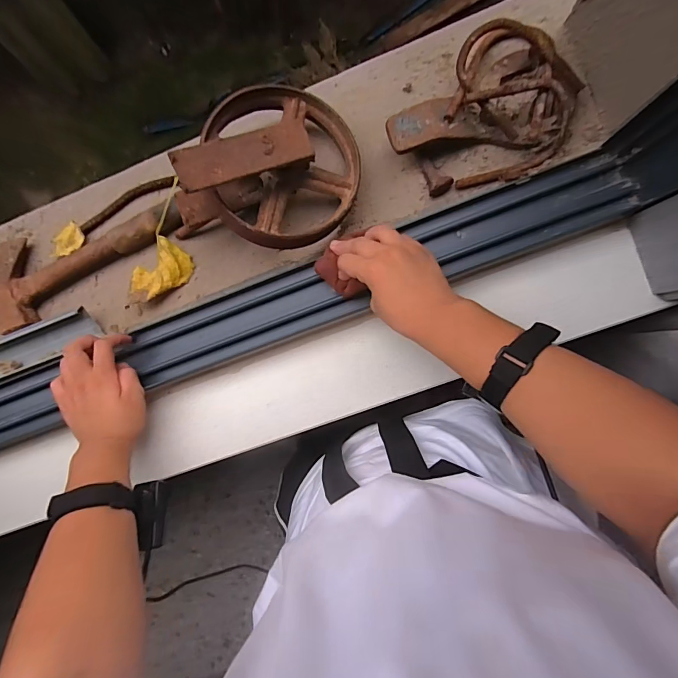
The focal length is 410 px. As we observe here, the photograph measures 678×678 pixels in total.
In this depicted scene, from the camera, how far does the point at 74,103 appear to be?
2046 millimetres

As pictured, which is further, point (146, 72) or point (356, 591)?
point (146, 72)

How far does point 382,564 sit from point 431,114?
1.462ft

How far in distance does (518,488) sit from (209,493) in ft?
4.24

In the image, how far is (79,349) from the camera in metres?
0.47

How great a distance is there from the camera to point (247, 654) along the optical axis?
0.28 m

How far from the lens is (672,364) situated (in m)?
0.53

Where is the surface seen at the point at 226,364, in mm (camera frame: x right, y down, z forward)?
(-141, 32, 522)

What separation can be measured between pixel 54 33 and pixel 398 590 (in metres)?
2.55

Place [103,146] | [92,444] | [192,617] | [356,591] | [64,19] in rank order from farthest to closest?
[103,146]
[64,19]
[192,617]
[92,444]
[356,591]

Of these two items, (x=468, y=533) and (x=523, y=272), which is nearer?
(x=468, y=533)

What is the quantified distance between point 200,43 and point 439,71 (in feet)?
6.30

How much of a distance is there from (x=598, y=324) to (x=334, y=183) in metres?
0.34

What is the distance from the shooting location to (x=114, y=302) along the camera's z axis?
565 mm

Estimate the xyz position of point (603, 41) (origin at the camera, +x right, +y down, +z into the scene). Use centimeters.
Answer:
(27.8, -31.2, 43.6)

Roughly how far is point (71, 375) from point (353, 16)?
2.06 meters

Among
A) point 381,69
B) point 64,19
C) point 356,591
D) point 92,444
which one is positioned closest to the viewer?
point 356,591

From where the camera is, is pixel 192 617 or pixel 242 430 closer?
pixel 242 430

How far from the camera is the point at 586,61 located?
1.524 feet

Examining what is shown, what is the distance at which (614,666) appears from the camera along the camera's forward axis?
16.0 centimetres

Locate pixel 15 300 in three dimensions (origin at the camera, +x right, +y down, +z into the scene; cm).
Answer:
(-42.1, -5.0, 53.9)

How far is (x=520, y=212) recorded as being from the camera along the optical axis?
47.2 cm

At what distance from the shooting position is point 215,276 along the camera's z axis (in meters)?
0.54
